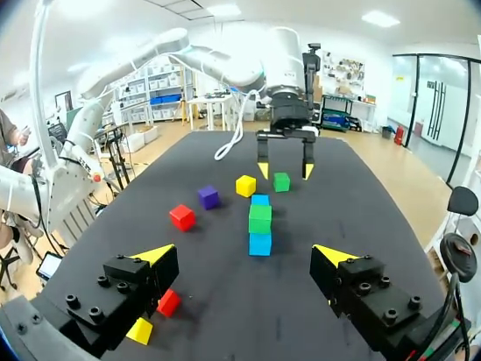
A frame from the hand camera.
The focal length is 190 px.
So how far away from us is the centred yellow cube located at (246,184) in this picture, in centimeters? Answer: 36.8 cm
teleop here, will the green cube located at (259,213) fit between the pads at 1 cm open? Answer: no
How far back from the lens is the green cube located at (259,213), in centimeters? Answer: 25.0 cm
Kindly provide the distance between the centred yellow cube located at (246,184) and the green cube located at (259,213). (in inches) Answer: 5.0 in
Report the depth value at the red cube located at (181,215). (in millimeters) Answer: 283 mm
